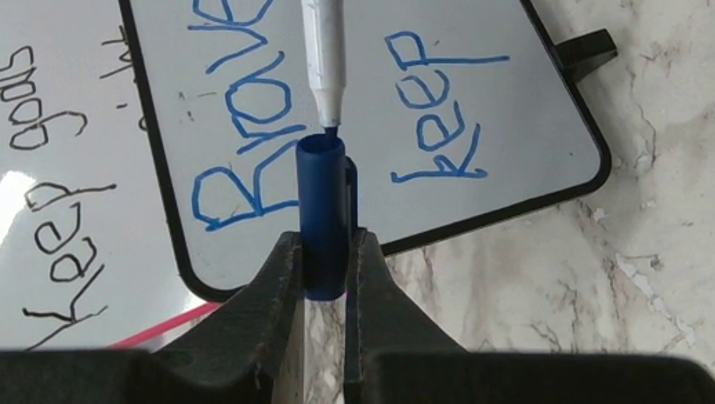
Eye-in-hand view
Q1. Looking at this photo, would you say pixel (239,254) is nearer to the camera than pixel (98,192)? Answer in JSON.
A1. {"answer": true}

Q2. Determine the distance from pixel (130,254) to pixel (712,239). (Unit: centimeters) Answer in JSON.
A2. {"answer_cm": 35.6}

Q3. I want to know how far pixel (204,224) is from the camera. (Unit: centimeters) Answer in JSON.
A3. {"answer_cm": 26.1}

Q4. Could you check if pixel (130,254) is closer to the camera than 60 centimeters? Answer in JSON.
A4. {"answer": true}

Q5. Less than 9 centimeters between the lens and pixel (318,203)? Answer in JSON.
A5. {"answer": false}

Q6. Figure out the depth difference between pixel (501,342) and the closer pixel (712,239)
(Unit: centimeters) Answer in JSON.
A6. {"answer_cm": 8.6}

